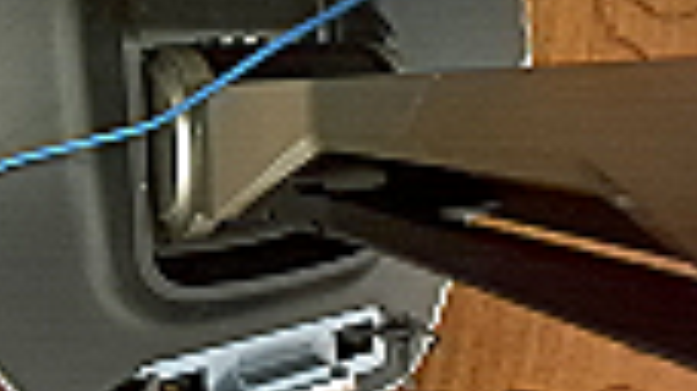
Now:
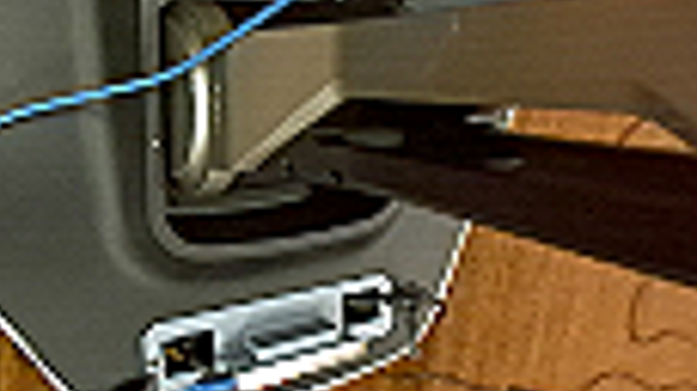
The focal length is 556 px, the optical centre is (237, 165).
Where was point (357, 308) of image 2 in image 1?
[351, 341]
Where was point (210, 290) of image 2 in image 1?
[201, 329]
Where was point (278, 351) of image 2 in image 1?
[273, 388]
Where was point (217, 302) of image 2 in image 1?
[208, 341]
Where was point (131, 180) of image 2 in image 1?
[118, 224]
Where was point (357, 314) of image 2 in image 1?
[352, 347]
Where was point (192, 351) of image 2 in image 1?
[187, 389]
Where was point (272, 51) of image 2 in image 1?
[250, 104]
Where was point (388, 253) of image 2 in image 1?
[375, 288]
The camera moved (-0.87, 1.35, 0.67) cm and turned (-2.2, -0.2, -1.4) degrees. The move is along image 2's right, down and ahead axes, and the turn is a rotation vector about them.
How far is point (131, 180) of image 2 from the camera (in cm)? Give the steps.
Match in image 1: (118, 224)
Lens distortion: small
Corrected for the turn = (118, 224) rotated by (2.2, 0.2, 1.4) degrees = (119, 200)
Parallax in y = 200 - 180 = 20 px
Pixels from centre = 200 - 165 = 35 px
Depth = (focal length * move down - pixels from centre * move ahead) / parallax = (556 * 1.35 - 35 * 0.67) / 20 = (750.6 - 23.45) / 20 = 727.15 / 20 = 36.4 cm
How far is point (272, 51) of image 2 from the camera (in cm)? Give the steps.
Match in image 1: (250, 104)
Lens distortion: small
Corrected for the turn = (250, 104) rotated by (2.2, 0.2, 1.4) degrees = (254, 83)
Parallax in y = 83 - 51 = 32 px
Pixels from centre = 83 - 165 = -82 px
Depth = (focal length * move down - pixels from centre * move ahead) / parallax = (556 * 1.35 - (-82) * 0.67) / 32 = (750.6 - (-54.94)) / 32 = 805.54 / 32 = 25.2 cm
